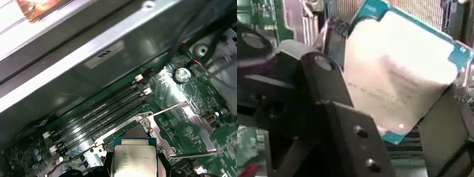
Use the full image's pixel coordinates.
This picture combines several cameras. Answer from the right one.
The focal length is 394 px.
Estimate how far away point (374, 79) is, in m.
0.150
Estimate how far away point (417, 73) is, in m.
0.150
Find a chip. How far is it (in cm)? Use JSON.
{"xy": [405, 61], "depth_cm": 14.8}
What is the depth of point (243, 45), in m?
0.104
